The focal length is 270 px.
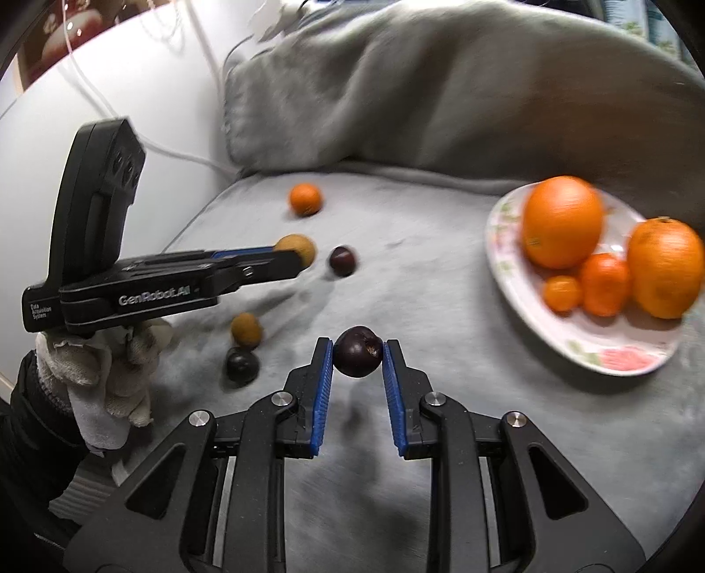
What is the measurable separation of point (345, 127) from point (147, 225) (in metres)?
0.321

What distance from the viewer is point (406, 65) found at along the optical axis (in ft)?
0.612

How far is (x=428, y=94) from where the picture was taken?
21.0cm

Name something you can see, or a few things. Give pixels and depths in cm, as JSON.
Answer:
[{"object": "plum", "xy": [358, 357], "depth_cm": 11.0}, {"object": "blanket", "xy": [418, 265], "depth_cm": 20.3}]

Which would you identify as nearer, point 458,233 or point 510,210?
point 510,210

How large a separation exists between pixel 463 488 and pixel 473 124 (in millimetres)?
263

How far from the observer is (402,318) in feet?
0.580

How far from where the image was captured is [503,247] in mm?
162

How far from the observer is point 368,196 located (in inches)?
11.05

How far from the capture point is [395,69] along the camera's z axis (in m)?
0.195

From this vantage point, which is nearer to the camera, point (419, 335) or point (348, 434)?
point (348, 434)

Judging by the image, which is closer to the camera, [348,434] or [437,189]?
[348,434]

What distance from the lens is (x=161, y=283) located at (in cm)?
9.2

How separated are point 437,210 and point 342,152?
0.479 ft

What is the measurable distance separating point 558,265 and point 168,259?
0.264 meters

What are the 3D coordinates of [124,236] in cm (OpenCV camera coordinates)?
(-33.9, -6.3, 29.0)

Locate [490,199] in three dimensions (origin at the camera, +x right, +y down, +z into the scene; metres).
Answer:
(0.133, -0.077, 0.234)

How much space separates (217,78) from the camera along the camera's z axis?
32.1 centimetres
